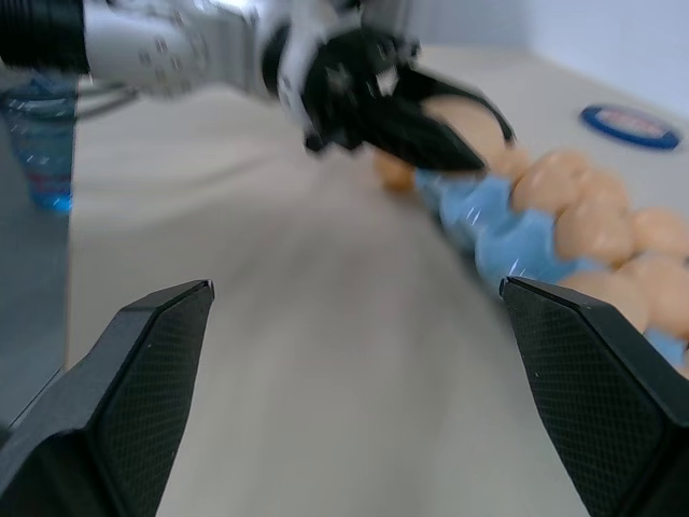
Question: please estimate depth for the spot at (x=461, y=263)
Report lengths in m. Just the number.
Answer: 0.275

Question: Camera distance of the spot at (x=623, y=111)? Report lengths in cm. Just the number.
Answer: 58.9

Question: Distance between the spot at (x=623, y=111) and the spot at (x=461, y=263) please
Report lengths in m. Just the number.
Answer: 0.491

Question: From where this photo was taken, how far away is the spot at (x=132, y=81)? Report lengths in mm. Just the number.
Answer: 249

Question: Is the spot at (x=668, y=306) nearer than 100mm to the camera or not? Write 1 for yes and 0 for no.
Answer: 0

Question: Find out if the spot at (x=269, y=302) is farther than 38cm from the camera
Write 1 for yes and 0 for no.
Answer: 0

